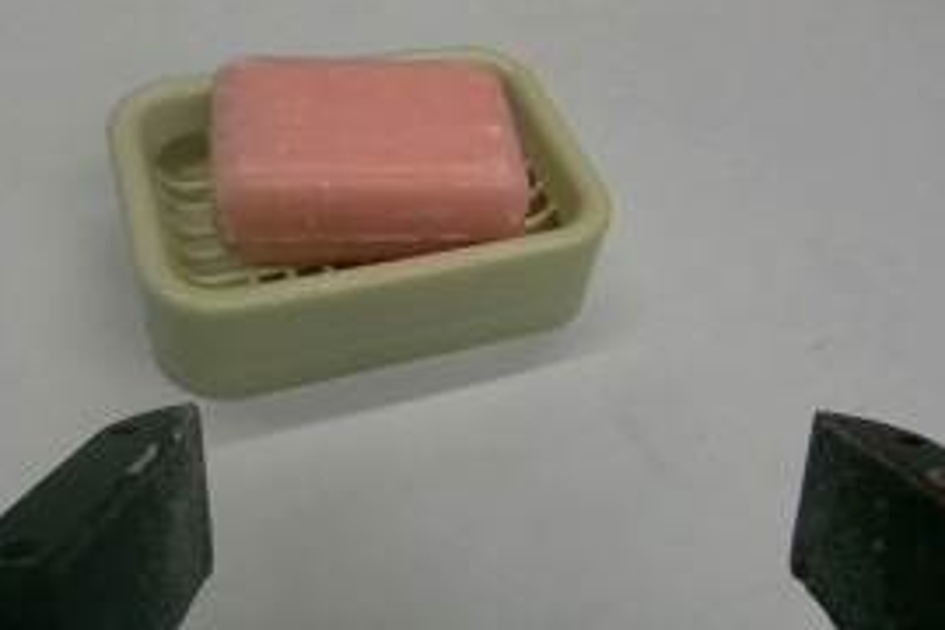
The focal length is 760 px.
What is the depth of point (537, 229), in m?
0.217
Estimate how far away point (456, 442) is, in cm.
19.4
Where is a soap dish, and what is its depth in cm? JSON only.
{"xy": [260, 327], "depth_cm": 17.6}
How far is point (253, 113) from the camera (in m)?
0.183
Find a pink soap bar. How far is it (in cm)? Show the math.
Pixel: (369, 162)
Opposite edges: (211, 159), (519, 159)
Size in pixels = 519 − 211 = 308 px
True size ≈ 7.4 cm
Depth = focal length × true size / size in pixels = 760 × 7.4 / 308 = 18.3 cm
